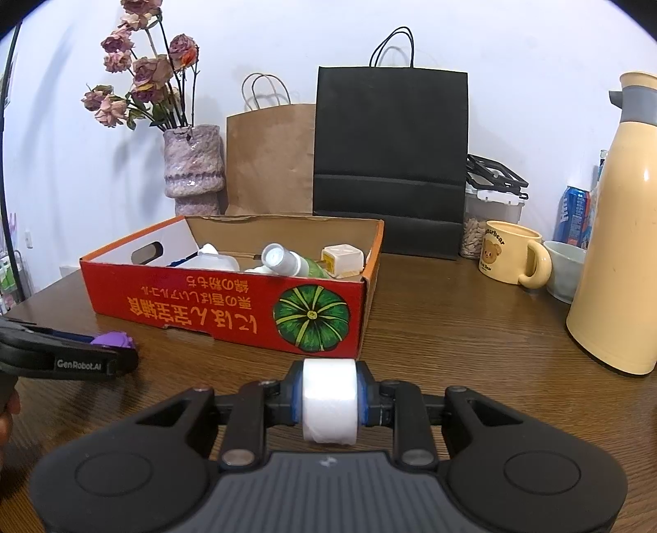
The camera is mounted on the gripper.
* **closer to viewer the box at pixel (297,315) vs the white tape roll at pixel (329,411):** the white tape roll
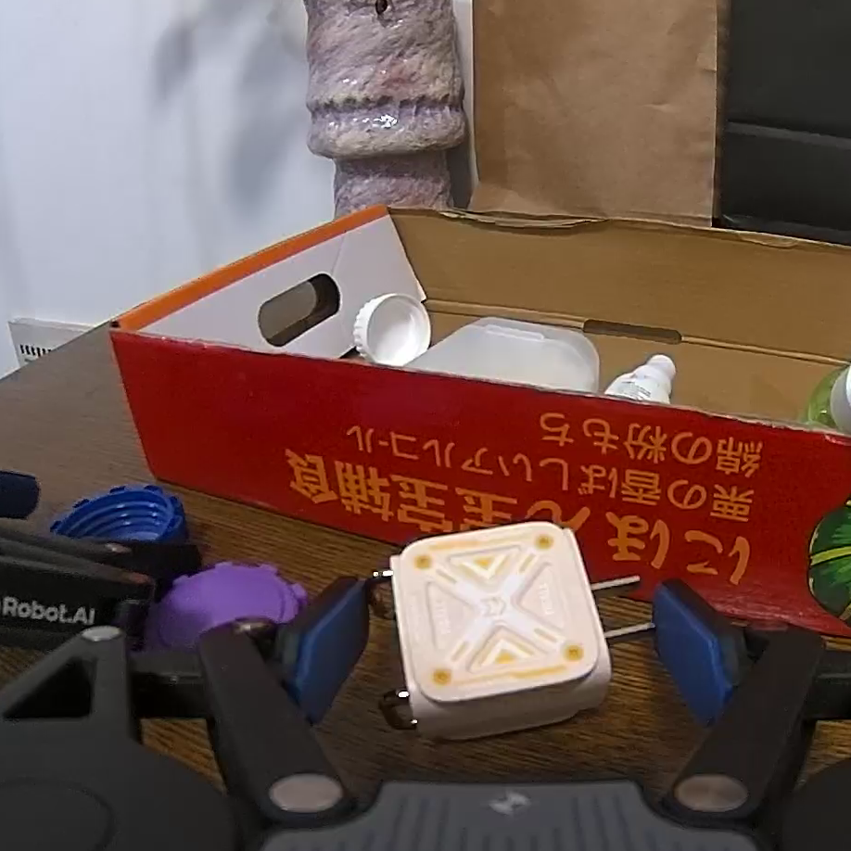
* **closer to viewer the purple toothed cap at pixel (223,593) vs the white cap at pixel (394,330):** the purple toothed cap
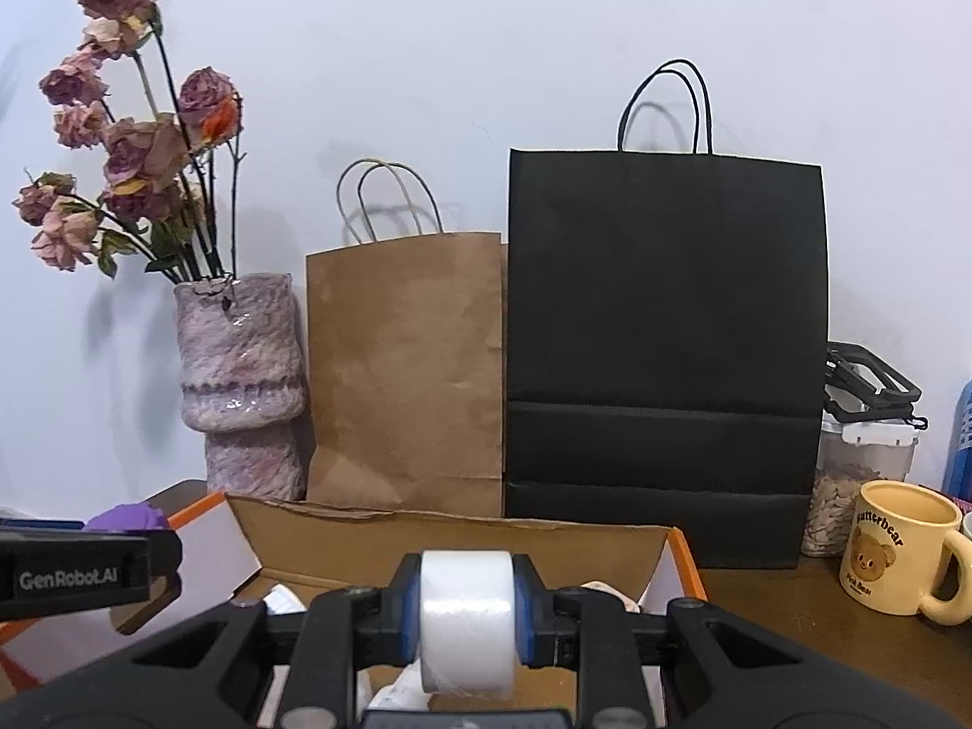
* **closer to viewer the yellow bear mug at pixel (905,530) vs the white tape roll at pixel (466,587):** the white tape roll
